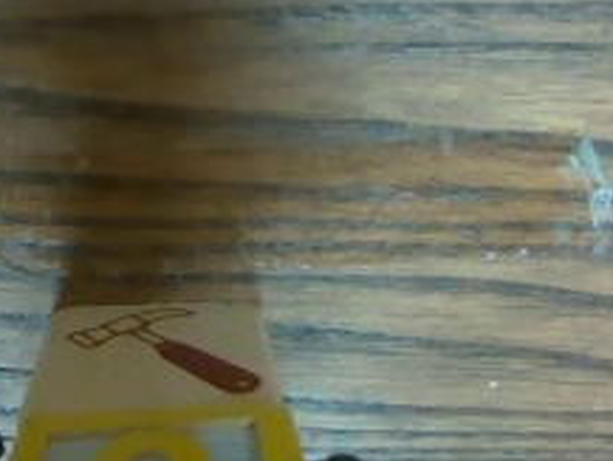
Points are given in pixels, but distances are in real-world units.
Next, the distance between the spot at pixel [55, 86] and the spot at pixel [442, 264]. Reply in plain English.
Roughly 60 mm in a straight line.
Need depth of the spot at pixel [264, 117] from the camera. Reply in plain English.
125 mm or so.
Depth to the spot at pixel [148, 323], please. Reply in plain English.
I'd estimate 122 mm.
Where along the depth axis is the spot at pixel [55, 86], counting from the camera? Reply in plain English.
The camera is 119 mm from the spot at pixel [55, 86].
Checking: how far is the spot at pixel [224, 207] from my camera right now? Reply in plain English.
I'd estimate 128 mm.
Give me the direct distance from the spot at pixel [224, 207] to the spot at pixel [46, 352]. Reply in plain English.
That's roughly 31 mm.
